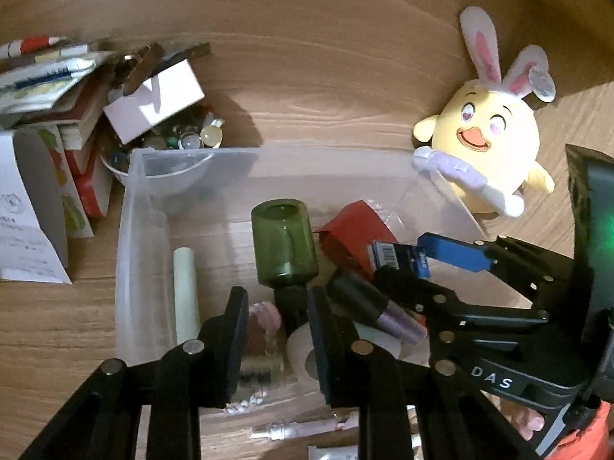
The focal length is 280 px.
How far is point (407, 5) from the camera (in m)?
0.209
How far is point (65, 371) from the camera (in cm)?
12.5
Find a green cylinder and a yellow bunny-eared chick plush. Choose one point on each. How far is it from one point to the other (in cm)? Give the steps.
Green cylinder: at (284, 248), depth ≈ 17.6 cm
Yellow bunny-eared chick plush: at (487, 128), depth ≈ 24.4 cm
Difference in the image plane ≈ 27.3 cm
Depth difference = 24.4 − 17.6 = 6.8 cm
Total distance = √(difference in the image plane² + depth difference²) = √(27.3² + 6.8²) = 28.1 cm
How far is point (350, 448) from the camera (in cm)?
12.8
